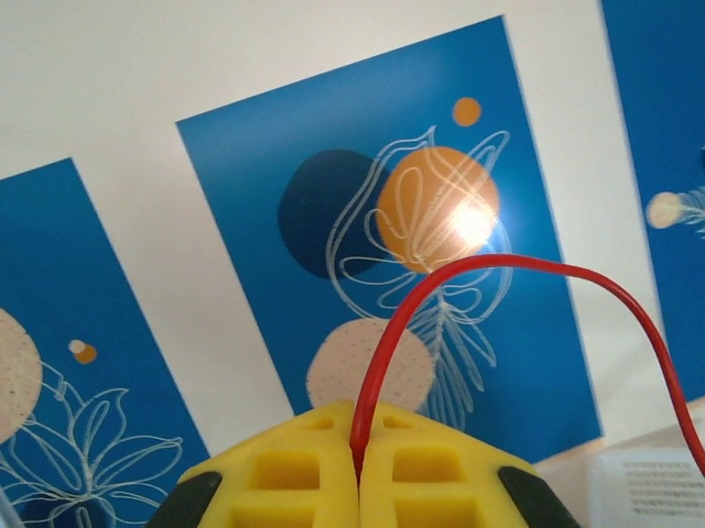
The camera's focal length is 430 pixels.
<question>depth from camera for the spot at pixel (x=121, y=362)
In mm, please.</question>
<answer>538 millimetres.</answer>
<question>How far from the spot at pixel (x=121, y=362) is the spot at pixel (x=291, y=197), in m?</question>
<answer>0.296 metres.</answer>
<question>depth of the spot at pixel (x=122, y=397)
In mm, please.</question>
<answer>545 millimetres.</answer>
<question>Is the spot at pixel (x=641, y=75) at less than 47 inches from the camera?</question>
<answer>Yes.</answer>
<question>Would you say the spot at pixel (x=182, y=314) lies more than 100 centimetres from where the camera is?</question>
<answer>No.</answer>
